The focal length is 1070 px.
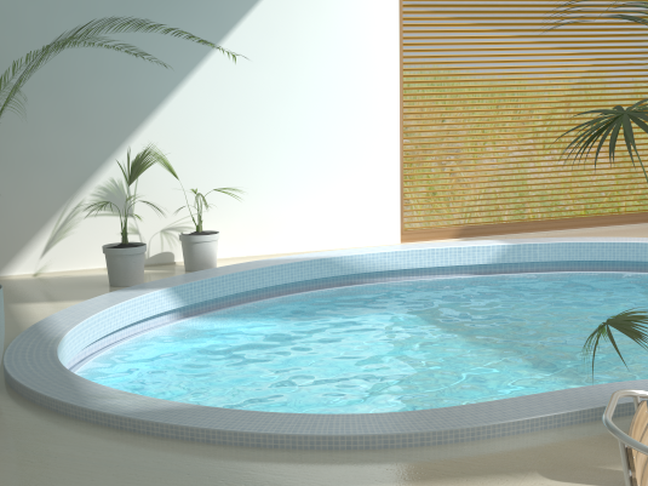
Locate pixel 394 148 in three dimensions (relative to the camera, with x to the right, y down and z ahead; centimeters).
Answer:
(77, -103, 1195)

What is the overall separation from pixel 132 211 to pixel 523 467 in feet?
22.1

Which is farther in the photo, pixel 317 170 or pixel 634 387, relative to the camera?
pixel 317 170

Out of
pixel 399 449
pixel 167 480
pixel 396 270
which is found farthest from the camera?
pixel 396 270

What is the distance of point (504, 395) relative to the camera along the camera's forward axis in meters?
7.09

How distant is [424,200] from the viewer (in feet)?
65.0

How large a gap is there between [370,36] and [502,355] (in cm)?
475

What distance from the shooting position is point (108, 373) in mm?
7830

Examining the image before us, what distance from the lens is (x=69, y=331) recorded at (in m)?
7.75

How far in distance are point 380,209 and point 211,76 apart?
2.39 m

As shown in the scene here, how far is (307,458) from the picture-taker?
518 centimetres

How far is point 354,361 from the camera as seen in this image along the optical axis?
805 cm

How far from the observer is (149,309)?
917cm

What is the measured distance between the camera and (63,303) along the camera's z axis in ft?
30.2

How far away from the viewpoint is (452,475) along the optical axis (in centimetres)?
492

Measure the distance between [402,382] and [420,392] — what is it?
0.88ft

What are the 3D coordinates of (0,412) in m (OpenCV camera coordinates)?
(-1.85, 0.97, 6.03)

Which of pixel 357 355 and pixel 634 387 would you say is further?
pixel 357 355

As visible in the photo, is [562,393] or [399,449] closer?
[399,449]

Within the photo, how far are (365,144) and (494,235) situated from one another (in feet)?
6.46

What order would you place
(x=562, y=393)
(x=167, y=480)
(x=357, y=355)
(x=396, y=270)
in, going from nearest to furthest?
1. (x=167, y=480)
2. (x=562, y=393)
3. (x=357, y=355)
4. (x=396, y=270)

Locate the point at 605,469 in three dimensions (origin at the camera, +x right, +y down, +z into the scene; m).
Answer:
(1.30, 1.05, 4.97)

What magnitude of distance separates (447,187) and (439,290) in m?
9.02
